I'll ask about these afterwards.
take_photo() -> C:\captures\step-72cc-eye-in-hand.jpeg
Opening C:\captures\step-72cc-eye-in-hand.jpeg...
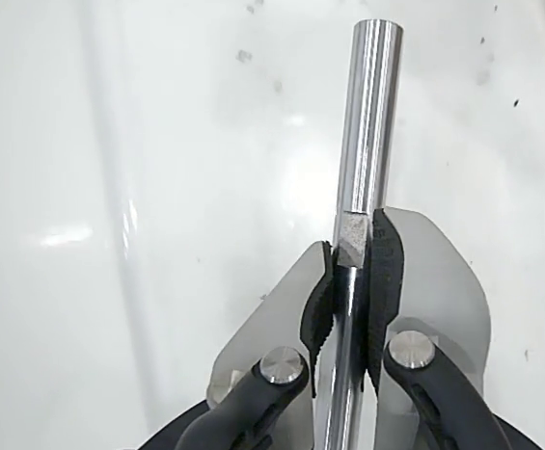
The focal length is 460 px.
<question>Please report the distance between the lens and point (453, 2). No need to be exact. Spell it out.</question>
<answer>One hundred seventy millimetres.</answer>
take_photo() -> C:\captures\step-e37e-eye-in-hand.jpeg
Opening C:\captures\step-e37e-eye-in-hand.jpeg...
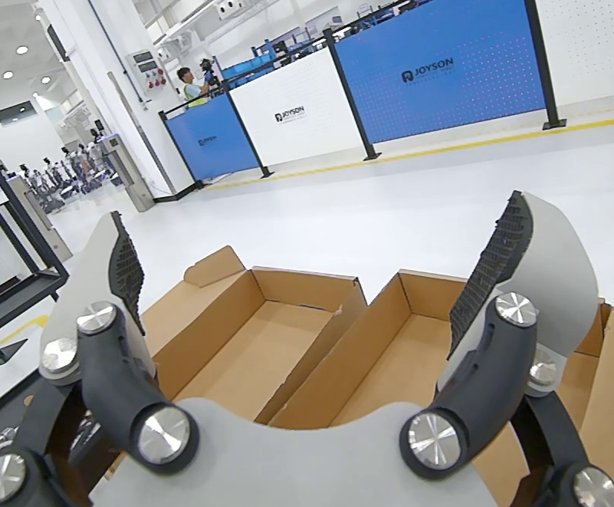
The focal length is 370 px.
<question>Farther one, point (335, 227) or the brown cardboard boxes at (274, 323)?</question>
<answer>Point (335, 227).</answer>
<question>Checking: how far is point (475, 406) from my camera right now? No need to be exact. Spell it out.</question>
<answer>Sixty-nine millimetres.</answer>
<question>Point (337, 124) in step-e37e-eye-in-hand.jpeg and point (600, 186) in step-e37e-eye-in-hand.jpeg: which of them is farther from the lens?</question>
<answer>Point (337, 124) in step-e37e-eye-in-hand.jpeg.</answer>
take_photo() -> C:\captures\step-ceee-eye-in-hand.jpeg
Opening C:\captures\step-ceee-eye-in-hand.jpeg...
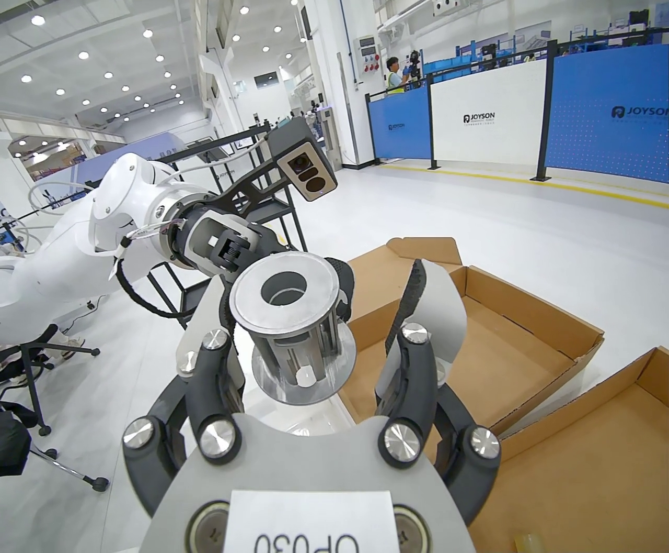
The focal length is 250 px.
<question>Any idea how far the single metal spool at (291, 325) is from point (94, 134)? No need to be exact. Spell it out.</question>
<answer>Six thousand seven hundred ninety-nine millimetres.</answer>
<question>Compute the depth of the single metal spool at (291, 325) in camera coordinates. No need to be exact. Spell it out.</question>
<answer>Ninety-eight millimetres.</answer>
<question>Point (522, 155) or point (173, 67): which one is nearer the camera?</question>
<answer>Point (522, 155).</answer>
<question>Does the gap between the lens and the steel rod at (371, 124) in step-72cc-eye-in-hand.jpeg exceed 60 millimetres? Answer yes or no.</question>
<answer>Yes.</answer>
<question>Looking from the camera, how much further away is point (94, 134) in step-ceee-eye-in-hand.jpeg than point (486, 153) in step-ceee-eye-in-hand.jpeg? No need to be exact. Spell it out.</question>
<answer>Two thousand one hundred seven millimetres.</answer>
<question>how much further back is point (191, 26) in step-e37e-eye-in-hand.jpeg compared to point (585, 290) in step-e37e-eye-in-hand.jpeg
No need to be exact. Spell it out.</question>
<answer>Five thousand two hundred twenty-three millimetres.</answer>
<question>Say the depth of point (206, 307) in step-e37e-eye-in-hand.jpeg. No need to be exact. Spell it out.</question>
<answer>Five hundred seventy-two millimetres.</answer>
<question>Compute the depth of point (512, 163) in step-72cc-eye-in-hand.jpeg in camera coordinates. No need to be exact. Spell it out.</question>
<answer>One hundred sixty-two millimetres.</answer>
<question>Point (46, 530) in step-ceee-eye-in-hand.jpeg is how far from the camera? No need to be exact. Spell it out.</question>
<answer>Nine hundred forty-five millimetres.</answer>
